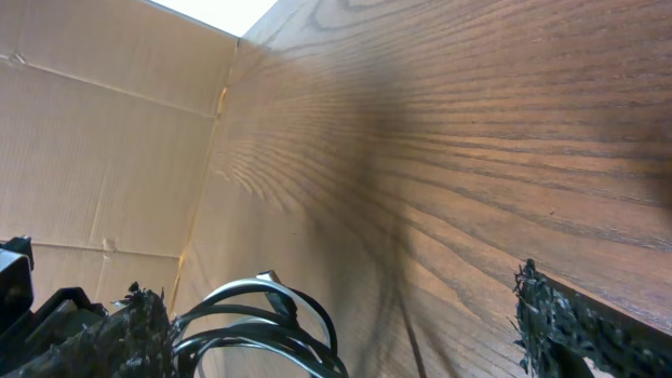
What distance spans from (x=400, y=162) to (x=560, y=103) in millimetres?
106

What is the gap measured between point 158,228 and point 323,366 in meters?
0.833

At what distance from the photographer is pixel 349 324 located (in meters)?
0.256

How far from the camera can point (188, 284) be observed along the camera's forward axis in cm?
81.0

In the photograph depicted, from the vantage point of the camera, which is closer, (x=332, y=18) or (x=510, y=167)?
(x=510, y=167)

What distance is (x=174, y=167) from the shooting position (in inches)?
34.76

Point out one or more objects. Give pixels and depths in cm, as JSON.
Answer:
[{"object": "cardboard wall", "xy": [98, 157], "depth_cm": 80.9}]

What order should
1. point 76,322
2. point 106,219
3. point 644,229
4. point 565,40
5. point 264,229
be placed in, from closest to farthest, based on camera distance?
point 644,229, point 565,40, point 76,322, point 264,229, point 106,219

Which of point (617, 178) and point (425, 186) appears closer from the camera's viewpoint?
point (617, 178)

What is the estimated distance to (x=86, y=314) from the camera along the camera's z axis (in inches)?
8.96

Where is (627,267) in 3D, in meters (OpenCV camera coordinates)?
(0.104, 0.028, 0.124)

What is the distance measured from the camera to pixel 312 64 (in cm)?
42.5

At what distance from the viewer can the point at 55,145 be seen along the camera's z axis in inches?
30.32

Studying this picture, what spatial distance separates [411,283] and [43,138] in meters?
0.897

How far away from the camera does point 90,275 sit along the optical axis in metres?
0.844

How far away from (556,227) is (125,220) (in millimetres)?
937

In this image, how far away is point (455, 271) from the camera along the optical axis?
18.7 cm

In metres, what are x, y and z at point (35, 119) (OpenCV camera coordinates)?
(-0.654, -0.152, 0.748)
